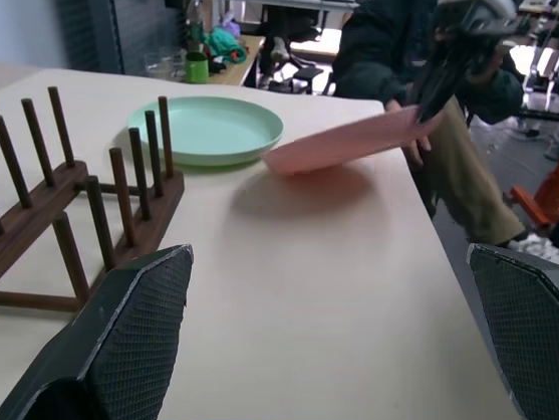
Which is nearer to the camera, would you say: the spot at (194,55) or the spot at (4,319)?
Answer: the spot at (4,319)
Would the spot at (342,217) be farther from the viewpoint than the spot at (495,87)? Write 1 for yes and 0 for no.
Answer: 0
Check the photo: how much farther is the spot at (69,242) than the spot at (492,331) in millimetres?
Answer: about 127mm
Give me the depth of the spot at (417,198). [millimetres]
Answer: about 437mm
